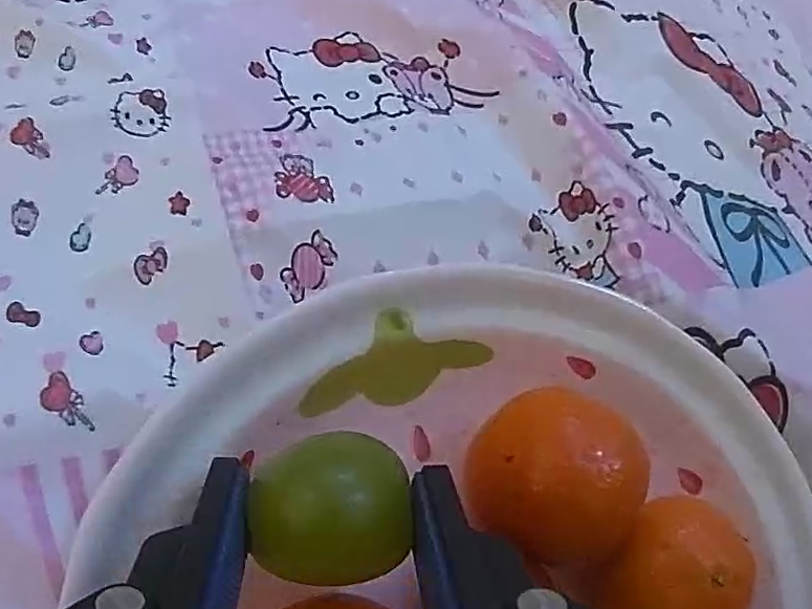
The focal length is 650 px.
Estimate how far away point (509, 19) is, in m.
0.224
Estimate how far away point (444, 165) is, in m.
0.184
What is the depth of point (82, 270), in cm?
15.3
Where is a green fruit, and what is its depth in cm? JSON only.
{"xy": [325, 504], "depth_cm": 10.8}
